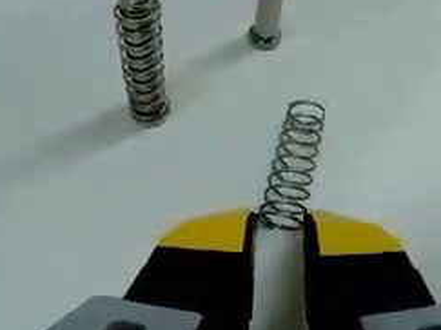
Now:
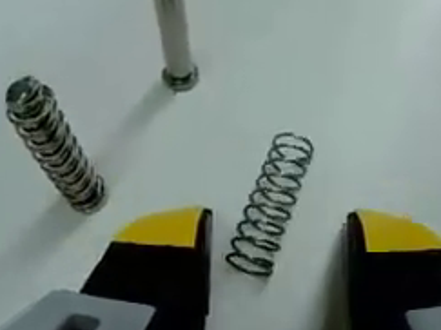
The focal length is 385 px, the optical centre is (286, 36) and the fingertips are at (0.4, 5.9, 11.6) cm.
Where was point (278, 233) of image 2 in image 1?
[303, 195]
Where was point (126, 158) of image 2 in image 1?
[196, 90]
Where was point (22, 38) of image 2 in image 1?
out of view
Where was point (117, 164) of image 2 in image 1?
[186, 92]
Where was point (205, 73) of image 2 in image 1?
[288, 40]
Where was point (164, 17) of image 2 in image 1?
out of view
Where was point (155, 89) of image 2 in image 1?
[238, 41]
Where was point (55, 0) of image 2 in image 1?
out of view
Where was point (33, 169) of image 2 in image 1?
[113, 68]
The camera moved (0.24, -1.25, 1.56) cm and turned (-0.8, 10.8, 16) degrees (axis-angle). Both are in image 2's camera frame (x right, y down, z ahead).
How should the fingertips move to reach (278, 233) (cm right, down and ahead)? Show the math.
In image 1: (303, 195)
Lens distortion: too large to triangulate
Depth ~ 11.8 cm
Right of the camera ~ -0.2 cm
Down from the camera ~ 6.7 cm
From the fingertips = (right, down, depth) - fingertips = (-0.2, 6.7, 11.8) - (0.4, 5.9, 11.6) = (-0.6, 0.8, 0.2) cm
Is that point where the fingertips would close? yes
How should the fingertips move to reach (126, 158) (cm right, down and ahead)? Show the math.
In image 1: (196, 90)
Lens distortion: too large to triangulate
Depth ~ 13.4 cm
Right of the camera ~ -6.2 cm
Down from the camera ~ 4.7 cm
From the fingertips = (right, down, depth) - fingertips = (-6.2, 4.7, 13.4) - (0.4, 5.9, 11.6) = (-6.6, -1.2, 1.8) cm
Is that point where the fingertips would close? no
